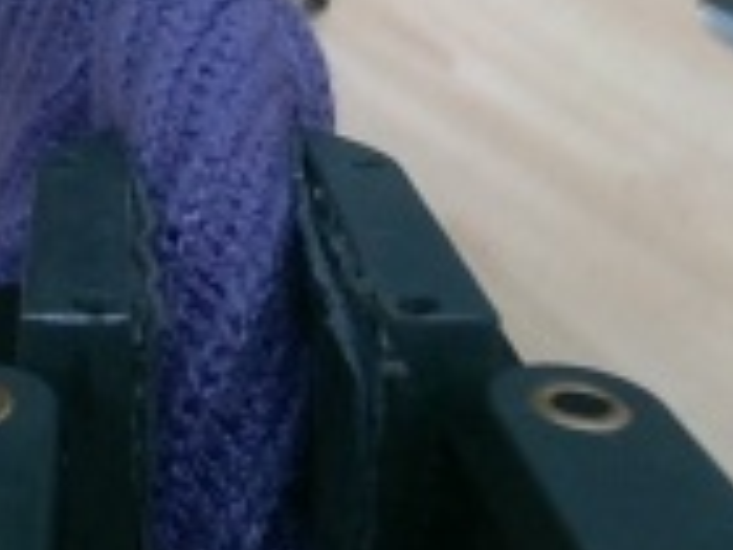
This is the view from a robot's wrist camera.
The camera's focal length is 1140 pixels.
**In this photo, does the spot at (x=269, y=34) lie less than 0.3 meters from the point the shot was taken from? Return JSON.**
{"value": true}

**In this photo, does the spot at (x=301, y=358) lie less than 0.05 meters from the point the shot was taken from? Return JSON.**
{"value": false}

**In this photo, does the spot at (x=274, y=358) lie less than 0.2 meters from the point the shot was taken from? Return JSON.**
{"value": true}

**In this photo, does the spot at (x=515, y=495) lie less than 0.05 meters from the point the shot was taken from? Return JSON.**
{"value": false}

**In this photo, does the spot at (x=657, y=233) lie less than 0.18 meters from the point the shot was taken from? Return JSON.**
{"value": false}

